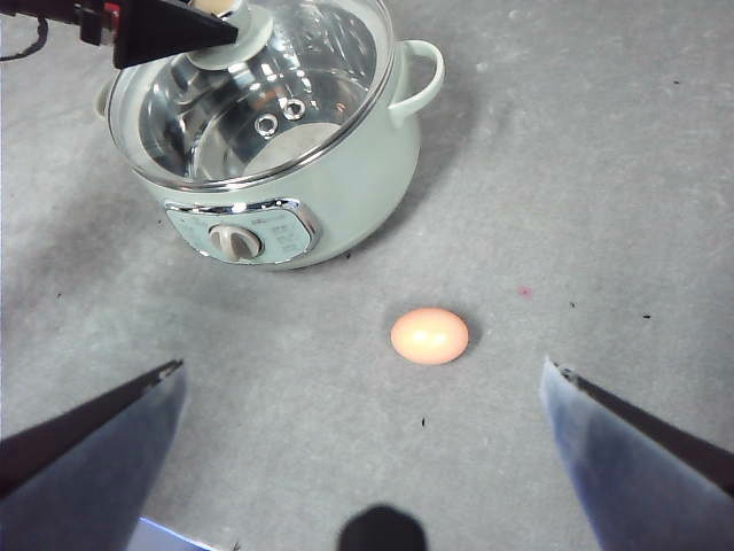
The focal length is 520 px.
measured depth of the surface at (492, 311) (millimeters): 417
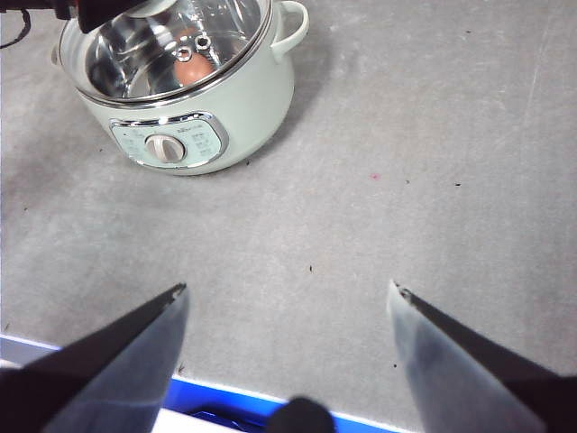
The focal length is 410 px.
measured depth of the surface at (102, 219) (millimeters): 504
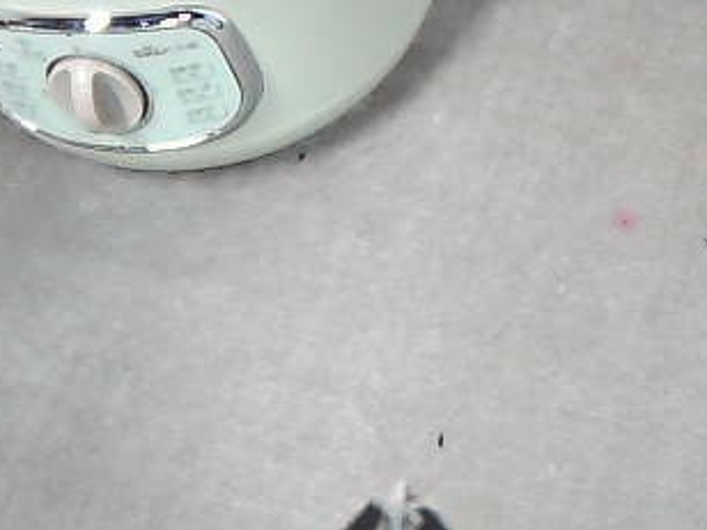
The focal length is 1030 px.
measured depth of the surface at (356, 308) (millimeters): 460
